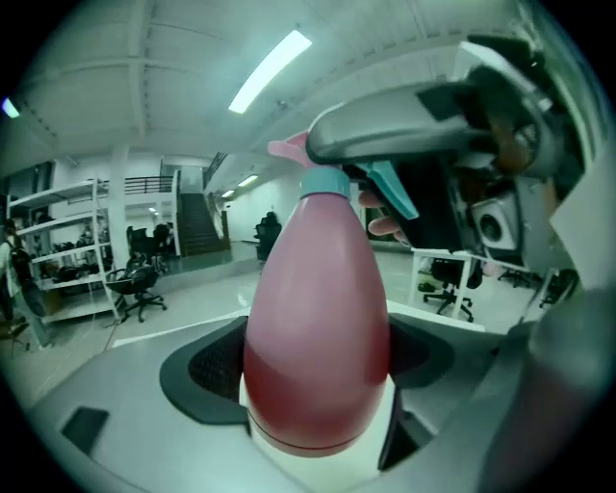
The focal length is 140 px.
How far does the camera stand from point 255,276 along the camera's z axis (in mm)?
2588

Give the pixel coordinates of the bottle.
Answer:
(319, 327)
